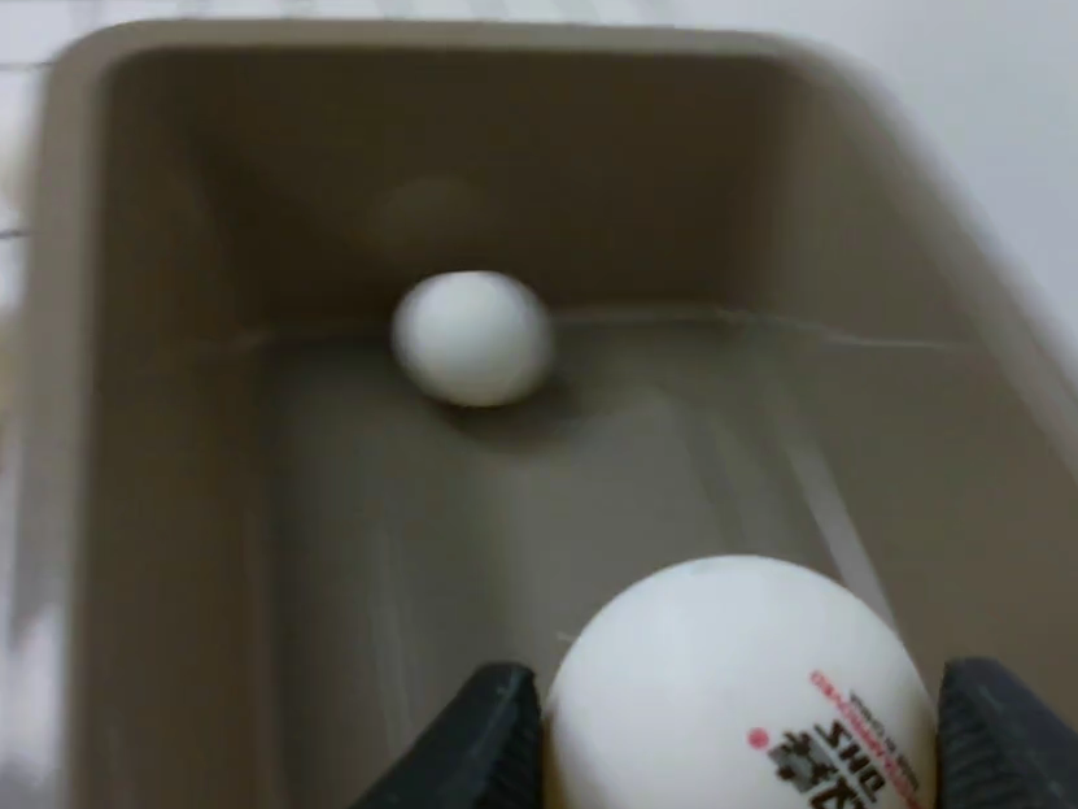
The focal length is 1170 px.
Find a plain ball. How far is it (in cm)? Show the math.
Pixel: (470, 323)
Edges: (392, 339), (551, 339)
Size in pixels = 551 - 392 = 159 px
True size ~ 4.8 cm
Distance from the camera = focal length * true size / size in pixels = 1170 * 4.8 / 159 = 35.3 cm
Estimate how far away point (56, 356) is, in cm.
23.2
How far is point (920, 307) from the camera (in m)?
0.306
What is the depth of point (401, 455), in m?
0.341
